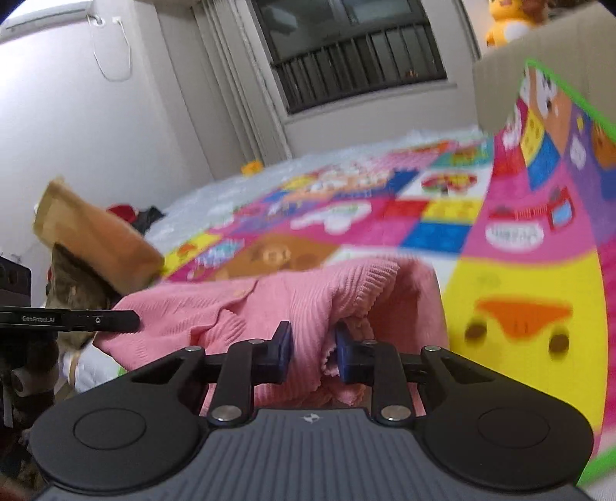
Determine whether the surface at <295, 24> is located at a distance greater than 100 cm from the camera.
yes
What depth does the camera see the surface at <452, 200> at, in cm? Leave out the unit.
48.1
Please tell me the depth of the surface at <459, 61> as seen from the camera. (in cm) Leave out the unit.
149.4
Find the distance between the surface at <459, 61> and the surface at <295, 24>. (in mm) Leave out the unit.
1400
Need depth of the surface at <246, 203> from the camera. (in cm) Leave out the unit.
96.1
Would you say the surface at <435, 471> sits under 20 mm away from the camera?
no
